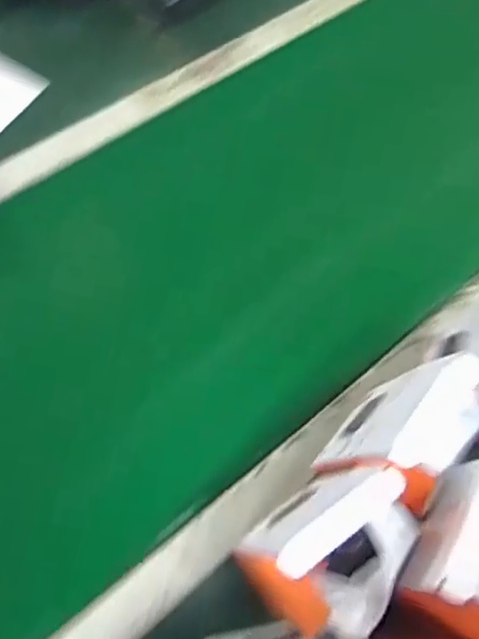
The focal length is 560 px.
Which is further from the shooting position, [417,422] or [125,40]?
[125,40]

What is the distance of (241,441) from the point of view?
0.603m

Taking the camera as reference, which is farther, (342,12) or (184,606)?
(342,12)

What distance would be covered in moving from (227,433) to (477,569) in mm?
268

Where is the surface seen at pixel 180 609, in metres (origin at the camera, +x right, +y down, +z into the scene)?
(-0.054, 0.244, 0.516)

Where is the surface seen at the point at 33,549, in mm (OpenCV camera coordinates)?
(-191, 208, 530)

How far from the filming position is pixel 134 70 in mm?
751

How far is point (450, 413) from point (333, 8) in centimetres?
60.3

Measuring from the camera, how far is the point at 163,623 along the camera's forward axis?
510 mm

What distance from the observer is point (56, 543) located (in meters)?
0.541

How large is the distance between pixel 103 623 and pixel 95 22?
71.7 cm

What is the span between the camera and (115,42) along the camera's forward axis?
2.415ft

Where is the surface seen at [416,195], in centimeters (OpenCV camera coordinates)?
(23.2, -16.8, 75.3)

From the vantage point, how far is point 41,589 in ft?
1.725

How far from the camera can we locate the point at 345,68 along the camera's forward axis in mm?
755

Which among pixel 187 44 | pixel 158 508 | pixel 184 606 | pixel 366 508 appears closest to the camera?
pixel 366 508

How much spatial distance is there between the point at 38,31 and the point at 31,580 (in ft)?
2.193

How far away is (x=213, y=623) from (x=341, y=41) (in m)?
0.708

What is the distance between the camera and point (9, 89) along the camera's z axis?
0.685 m

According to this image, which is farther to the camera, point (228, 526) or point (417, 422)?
point (228, 526)

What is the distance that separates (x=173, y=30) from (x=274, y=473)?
1.989ft

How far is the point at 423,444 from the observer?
424mm

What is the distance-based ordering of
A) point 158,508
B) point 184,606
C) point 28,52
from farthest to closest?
point 28,52 > point 158,508 > point 184,606
